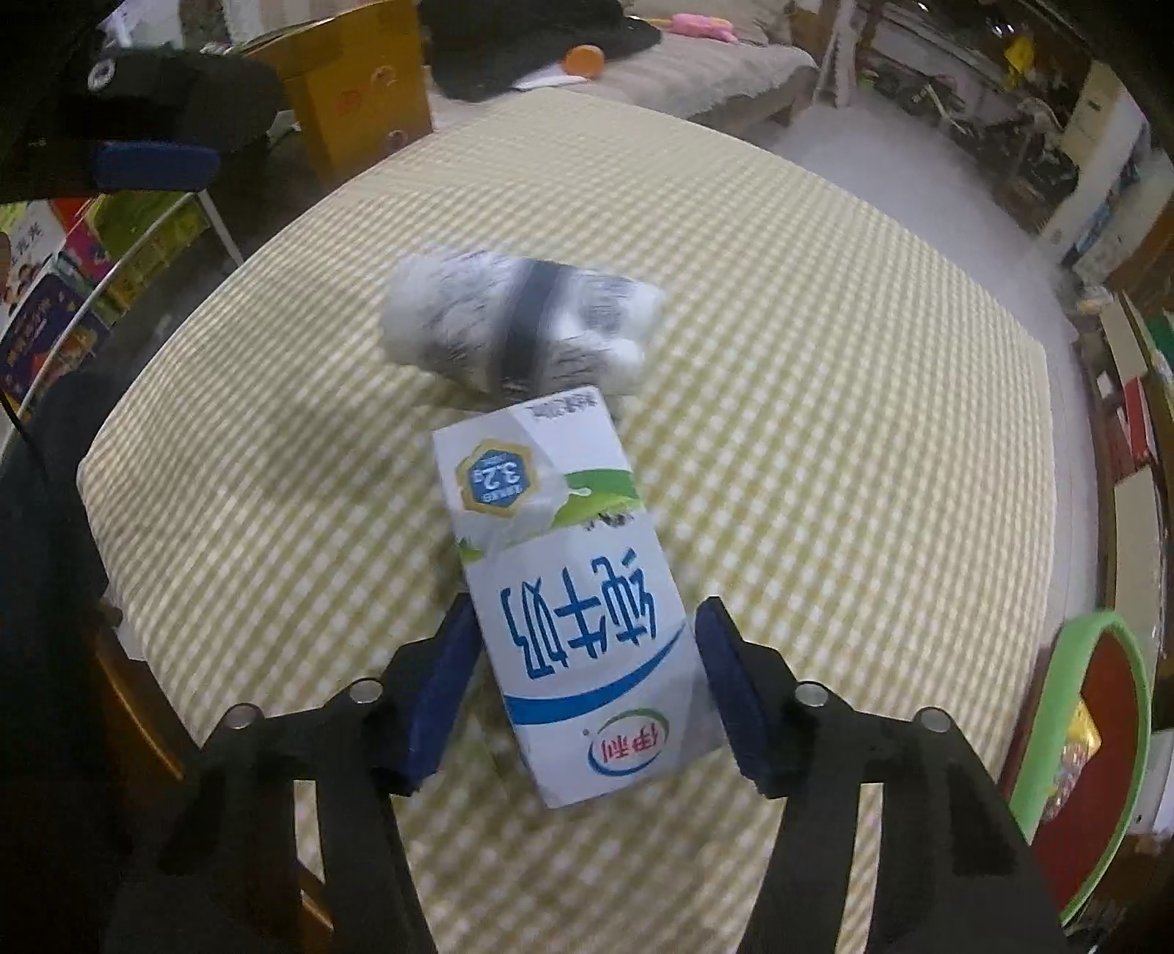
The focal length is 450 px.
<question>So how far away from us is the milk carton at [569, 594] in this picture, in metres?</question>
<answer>It's 0.098 metres away.</answer>
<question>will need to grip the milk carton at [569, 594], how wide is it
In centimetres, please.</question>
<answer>4.6 centimetres</answer>
